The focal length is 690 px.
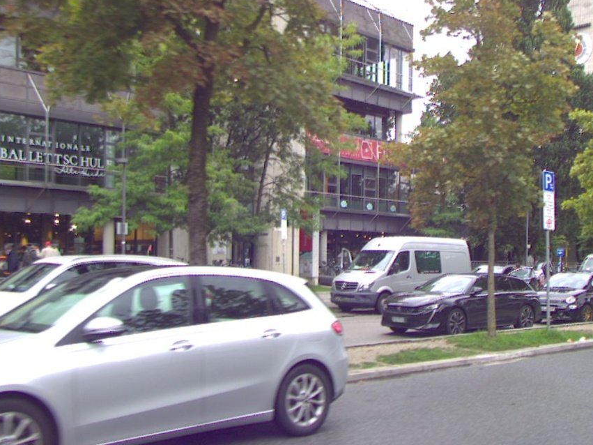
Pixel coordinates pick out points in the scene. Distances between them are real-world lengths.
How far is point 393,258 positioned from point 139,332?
59.2 feet

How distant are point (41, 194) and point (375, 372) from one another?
2625 cm

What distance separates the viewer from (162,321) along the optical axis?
6323 mm

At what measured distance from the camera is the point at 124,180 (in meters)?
27.3

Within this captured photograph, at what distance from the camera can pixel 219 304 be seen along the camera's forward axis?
7.20 metres

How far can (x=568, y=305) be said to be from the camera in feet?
61.9

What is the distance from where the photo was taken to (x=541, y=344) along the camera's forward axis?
13.4m

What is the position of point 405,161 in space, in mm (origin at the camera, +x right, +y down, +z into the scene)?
(2173, -1154, 13963)

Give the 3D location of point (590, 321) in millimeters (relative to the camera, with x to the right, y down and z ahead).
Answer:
(7599, 2461, 17930)

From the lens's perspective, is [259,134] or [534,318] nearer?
[534,318]

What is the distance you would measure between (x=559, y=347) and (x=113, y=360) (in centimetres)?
1066

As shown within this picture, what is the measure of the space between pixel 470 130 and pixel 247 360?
7812 millimetres

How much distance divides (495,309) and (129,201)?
15.1 meters

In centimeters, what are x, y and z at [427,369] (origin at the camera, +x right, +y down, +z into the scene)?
(202, 219, 1064)

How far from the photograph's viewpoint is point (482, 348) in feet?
41.6

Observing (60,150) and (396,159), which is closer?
(396,159)

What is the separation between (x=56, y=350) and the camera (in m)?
4.86

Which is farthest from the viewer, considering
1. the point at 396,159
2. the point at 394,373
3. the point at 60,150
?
the point at 60,150

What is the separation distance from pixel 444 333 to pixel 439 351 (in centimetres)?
411

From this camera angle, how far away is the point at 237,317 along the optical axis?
6.53 metres

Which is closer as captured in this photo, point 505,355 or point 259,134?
point 505,355

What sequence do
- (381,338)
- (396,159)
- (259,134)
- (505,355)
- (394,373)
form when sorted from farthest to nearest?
(259,134) > (381,338) > (396,159) > (505,355) > (394,373)

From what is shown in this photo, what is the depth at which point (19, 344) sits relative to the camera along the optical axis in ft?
15.8
